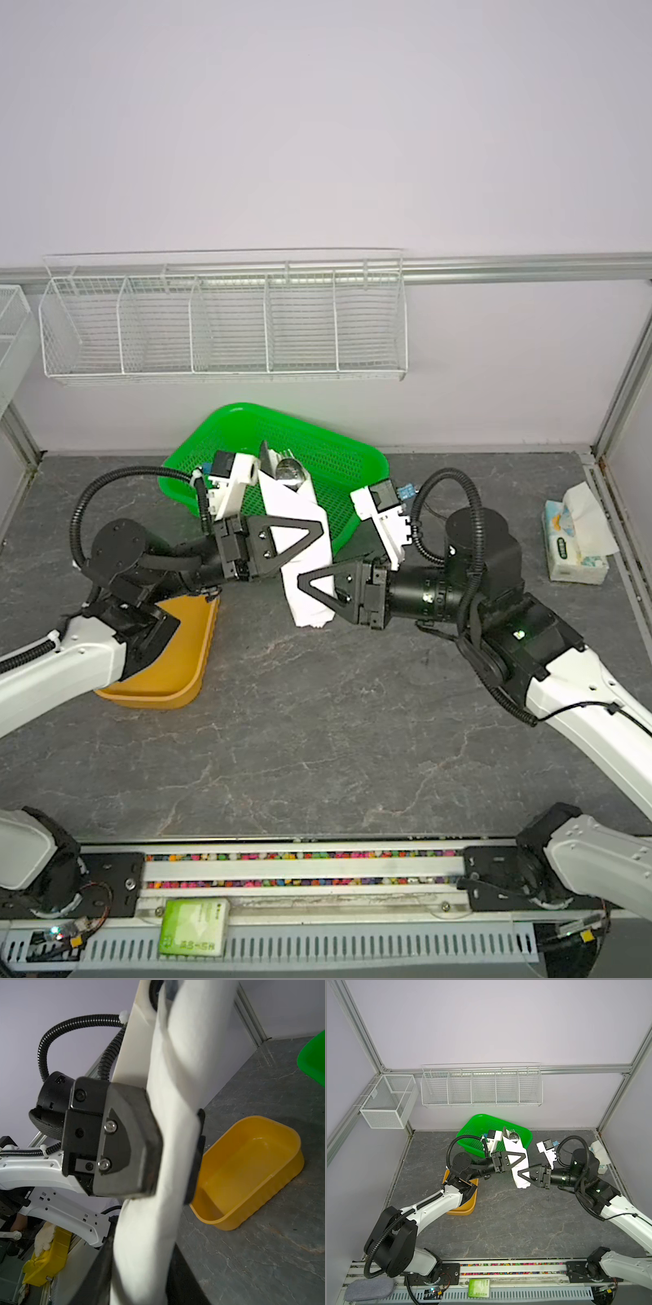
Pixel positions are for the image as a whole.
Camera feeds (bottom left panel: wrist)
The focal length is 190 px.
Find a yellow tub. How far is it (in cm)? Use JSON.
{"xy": [245, 1213], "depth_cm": 37.0}
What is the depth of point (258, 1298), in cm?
30.8
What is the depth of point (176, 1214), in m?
0.06
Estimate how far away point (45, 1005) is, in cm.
55.2
